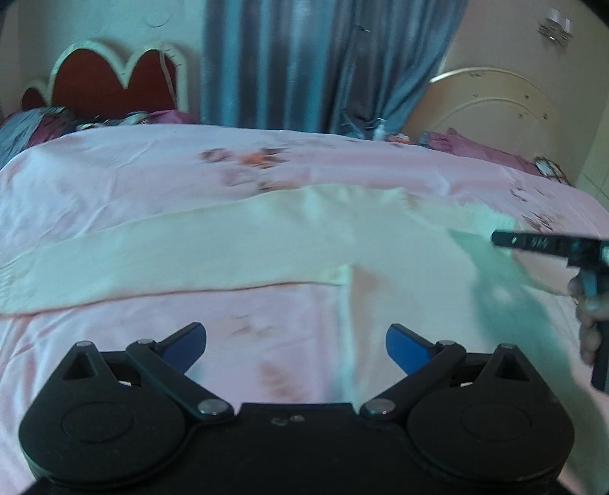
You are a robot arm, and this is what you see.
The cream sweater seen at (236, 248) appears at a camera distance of 27 centimetres.
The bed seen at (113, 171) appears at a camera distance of 33 centimetres.
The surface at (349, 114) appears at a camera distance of 140 centimetres.
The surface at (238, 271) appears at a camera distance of 25 centimetres.
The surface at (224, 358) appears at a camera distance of 19 centimetres.
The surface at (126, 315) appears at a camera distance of 20 centimetres.
